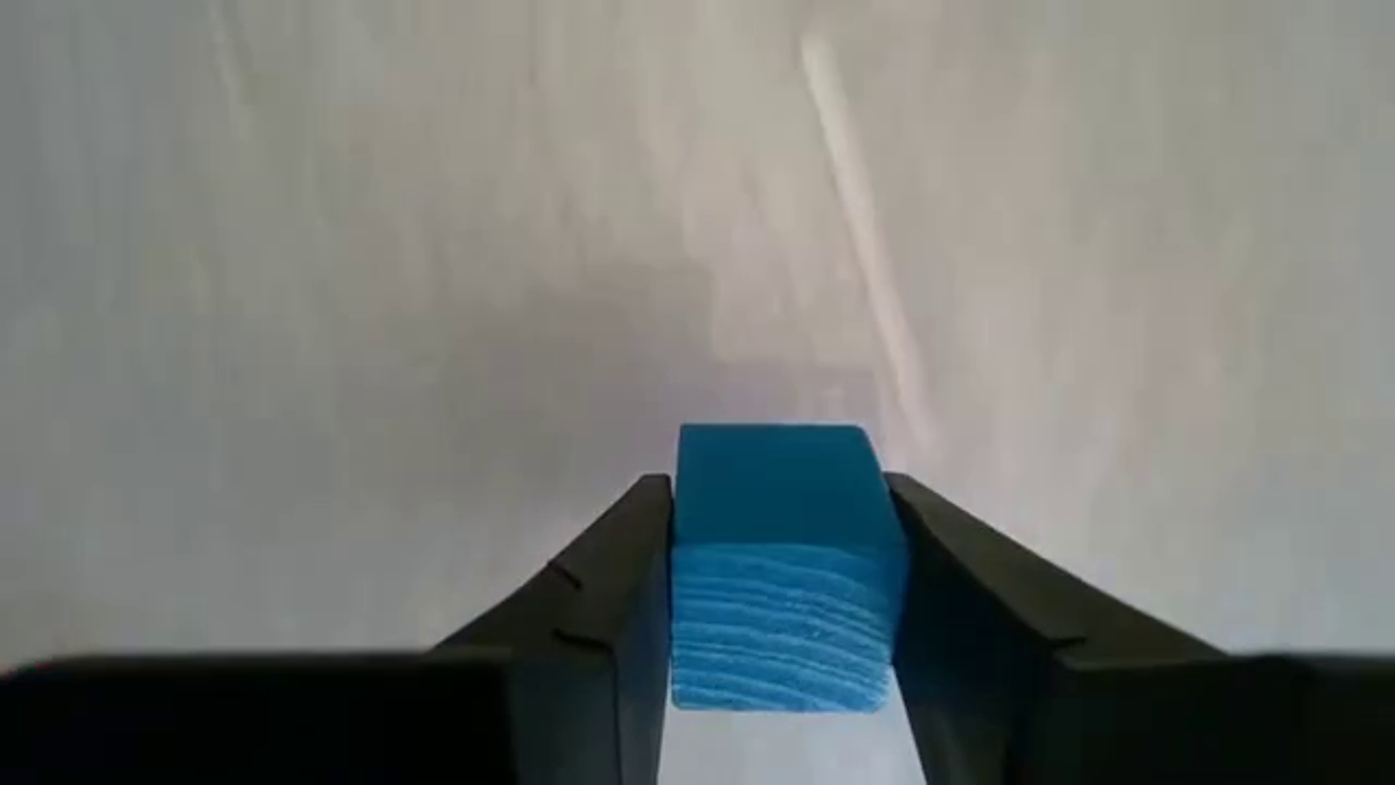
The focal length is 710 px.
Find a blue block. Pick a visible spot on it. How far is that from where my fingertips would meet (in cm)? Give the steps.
Where the fingertips would meet: at (760, 512), depth ≈ 10.9 cm
Blue block: at (787, 568), depth ≈ 8.5 cm
Ahead = object depth − fingertip depth = 8.5 − 10.9 = -2.4 cm
Right of the fingertips ≈ 0.1 cm
Down from the fingertips ≈ 0.3 cm
Straight-line distance = √(ahead² + right² + down²) = √((-2.4)² + 0.1² + 0.3²) = 2.4 cm
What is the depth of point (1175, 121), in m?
0.16
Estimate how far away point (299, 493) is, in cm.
15.6
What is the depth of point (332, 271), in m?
0.15
